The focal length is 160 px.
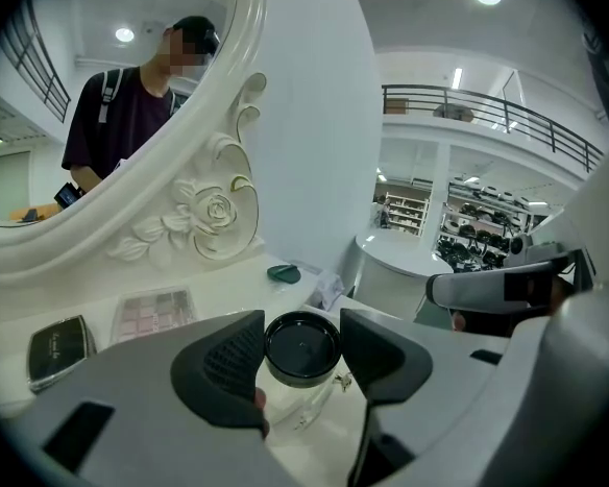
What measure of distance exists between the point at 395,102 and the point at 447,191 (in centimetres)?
209.2

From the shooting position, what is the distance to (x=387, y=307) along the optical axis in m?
0.809

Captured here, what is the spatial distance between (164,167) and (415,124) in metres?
3.674

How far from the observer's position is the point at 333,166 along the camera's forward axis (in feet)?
1.770

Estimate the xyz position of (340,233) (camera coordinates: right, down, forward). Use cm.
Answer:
(18.4, -5.3, 79.6)

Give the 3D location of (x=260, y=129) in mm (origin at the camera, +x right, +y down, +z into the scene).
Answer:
(-83, -213, 250)

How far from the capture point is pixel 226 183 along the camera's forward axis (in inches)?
8.32

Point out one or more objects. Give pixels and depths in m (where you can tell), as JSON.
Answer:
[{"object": "green compact", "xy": [284, 273], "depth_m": 0.246}, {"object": "eyeshadow palette", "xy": [155, 311]}, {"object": "black compact", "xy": [57, 344]}, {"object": "jar", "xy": [301, 346], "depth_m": 0.089}]

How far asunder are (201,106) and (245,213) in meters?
0.168

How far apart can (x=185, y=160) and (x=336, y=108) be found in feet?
1.791

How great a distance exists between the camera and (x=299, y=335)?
95 millimetres

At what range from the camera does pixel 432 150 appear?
8.041 ft

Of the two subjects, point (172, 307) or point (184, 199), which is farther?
point (184, 199)

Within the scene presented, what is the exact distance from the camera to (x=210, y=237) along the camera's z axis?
207 mm

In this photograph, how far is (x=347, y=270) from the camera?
1145 millimetres

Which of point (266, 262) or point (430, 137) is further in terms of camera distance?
point (430, 137)

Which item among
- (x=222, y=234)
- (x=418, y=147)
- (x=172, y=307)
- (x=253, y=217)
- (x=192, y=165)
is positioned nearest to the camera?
(x=172, y=307)

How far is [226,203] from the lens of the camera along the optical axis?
0.671 feet
